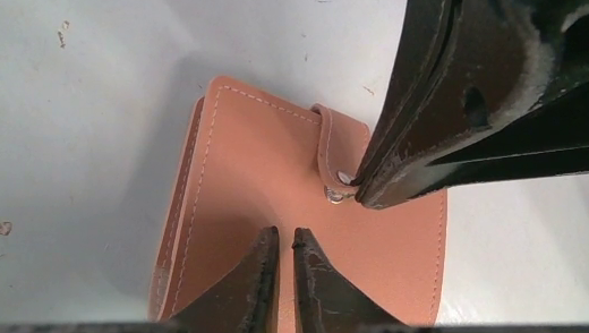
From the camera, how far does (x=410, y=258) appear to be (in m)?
0.178

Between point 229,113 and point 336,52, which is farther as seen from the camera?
point 336,52

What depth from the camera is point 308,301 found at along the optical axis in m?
0.089

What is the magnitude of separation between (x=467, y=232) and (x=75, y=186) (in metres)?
0.177

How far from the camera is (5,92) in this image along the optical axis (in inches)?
5.25

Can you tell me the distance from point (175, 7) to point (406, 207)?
0.354ft

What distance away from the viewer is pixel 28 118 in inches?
5.35

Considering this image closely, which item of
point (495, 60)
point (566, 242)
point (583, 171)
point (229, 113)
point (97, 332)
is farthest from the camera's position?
point (566, 242)

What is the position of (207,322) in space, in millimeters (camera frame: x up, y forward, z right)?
(-25, 78, -14)

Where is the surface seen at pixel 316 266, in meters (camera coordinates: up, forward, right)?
(-0.023, 0.109, 0.005)

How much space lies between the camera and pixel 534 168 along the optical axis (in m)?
0.134

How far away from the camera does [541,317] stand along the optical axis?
261 millimetres

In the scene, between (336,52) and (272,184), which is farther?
(336,52)

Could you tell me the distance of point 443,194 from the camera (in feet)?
0.627

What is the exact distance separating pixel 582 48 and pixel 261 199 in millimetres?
97

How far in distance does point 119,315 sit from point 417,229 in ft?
0.353

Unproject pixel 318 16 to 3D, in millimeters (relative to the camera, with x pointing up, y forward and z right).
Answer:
(61, 199, 10)

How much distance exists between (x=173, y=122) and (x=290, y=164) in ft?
0.133

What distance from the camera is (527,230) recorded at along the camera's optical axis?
262 millimetres

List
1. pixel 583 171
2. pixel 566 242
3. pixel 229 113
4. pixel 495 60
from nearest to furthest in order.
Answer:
pixel 495 60 → pixel 583 171 → pixel 229 113 → pixel 566 242

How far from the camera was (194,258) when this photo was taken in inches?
5.36

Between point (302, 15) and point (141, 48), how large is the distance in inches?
2.70

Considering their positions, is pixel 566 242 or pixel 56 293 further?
pixel 566 242
